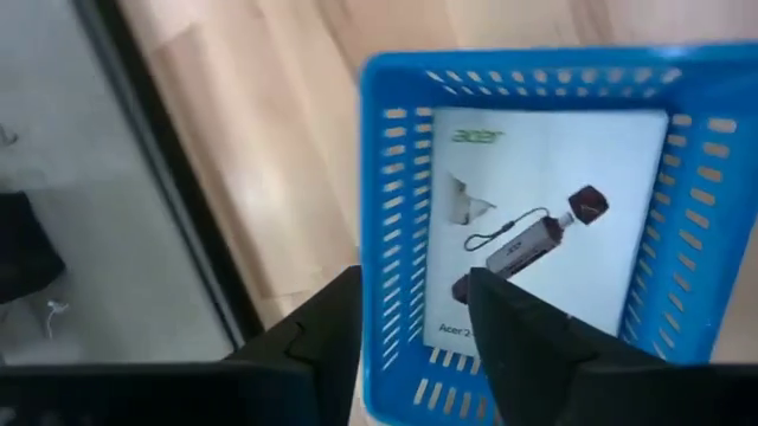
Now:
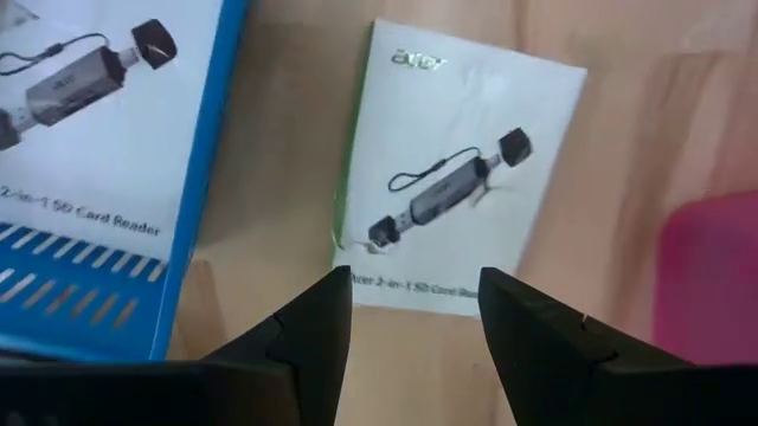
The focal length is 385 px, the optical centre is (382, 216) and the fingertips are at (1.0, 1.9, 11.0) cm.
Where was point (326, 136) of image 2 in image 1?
out of view
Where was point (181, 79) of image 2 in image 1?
[613, 223]
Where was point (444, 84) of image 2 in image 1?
out of view
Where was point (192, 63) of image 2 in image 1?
[624, 207]
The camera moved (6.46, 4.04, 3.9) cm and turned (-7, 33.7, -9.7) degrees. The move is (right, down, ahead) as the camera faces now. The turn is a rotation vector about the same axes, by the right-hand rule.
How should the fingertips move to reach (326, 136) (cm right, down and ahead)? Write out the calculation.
In image 1: out of view, so can't triangulate
Depth ~ 16.2 cm
Right of the camera = (x - centre x) * depth / focal length = (326 - 382) * 16.2 / 385 = -2.4 cm
Down from the camera = (y - centre y) * depth / focal length = (136 - 216) * 16.2 / 385 = -3.4 cm
From the fingertips = (right, down, depth) - fingertips = (-2.4, -3.4, 16.2) - (1.0, 1.9, 11.0) = (-3.4, -5.3, 5.2) cm
Between the fingers? no
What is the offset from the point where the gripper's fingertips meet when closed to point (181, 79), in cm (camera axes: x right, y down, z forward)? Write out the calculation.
In image 1: (613, 223)
Lens distortion: small
With the camera's turn undone = (613, 223) rotated by (7, -33.7, 9.7) degrees = (364, 193)
Shift in x = 364 - 181 = 183 px
Pixels from centre = 364 - 382 = -18 px
Depth = (focal length * move right - pixels from centre * move ahead) / shift = (385 * 6.46 - (-18) * 3.9) / 183 = (2487.1 - (-70.2)) / 183 = 2557.3 / 183 = 14.0 cm
Right of the camera = (x - centre x) * depth / focal length = (181 - 382) * 14.0 / 385 = -7.3 cm
Down from the camera = (y - centre y) * depth / focal length = (79 - 216) * 14.0 / 385 = -5.0 cm
From the fingertips = (right, down, depth) - fingertips = (-7.3, -5.0, 14.0) - (1.0, 1.9, 11.0) = (-8.3, -6.9, 3.0) cm
Between the fingers? no
